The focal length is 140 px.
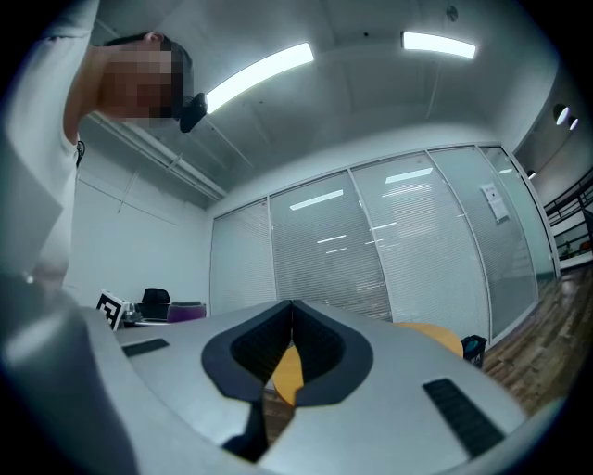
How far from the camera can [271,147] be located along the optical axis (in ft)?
7.209

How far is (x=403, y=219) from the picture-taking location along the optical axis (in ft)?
3.824

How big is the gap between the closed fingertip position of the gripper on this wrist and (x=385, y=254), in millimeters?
1337

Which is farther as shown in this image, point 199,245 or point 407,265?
point 199,245

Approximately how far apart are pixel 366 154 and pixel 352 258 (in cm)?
129.5

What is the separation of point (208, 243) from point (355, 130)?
283.3cm

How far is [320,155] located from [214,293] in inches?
94.64

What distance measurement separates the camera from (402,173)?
1.284 metres

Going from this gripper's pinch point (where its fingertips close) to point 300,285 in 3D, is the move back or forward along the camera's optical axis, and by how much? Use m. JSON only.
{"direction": "forward", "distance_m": 1.259}

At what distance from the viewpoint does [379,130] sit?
155.2cm

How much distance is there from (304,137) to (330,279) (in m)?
2.104

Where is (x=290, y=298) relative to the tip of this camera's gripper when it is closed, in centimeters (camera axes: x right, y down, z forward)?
(-4.6, 61.2, 125.3)

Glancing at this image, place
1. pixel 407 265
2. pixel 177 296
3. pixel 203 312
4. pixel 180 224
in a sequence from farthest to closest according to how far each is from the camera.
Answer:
pixel 180 224, pixel 177 296, pixel 407 265, pixel 203 312

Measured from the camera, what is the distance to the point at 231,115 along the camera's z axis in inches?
66.76

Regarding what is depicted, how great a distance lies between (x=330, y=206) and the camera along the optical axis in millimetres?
1507

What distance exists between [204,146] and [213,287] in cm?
221.9

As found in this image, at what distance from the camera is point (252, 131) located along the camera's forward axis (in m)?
2.023

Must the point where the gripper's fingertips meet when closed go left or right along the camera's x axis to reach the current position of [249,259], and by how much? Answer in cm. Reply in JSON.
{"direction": "left", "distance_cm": 55.8}

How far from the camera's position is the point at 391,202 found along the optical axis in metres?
1.255

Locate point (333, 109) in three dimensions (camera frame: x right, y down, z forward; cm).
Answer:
(61.4, -203.4, 181.8)

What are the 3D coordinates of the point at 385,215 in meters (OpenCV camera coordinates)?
(0.890, -0.173, 1.242)

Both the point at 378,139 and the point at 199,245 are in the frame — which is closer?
the point at 378,139

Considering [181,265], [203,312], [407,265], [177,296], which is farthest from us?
[181,265]

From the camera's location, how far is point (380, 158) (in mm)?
1410

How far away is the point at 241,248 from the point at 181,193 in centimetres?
152.3

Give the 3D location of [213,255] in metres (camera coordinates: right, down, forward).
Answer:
(-1.238, 0.337, 1.934)

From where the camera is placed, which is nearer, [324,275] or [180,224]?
[324,275]
